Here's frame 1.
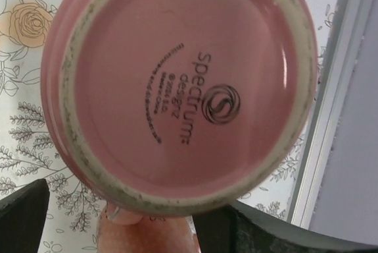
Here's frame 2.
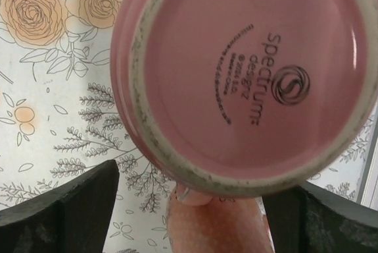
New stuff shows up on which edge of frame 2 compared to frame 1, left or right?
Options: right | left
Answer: left
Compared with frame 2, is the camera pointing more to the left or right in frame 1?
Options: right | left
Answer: right
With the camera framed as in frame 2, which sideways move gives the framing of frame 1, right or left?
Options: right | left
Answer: right
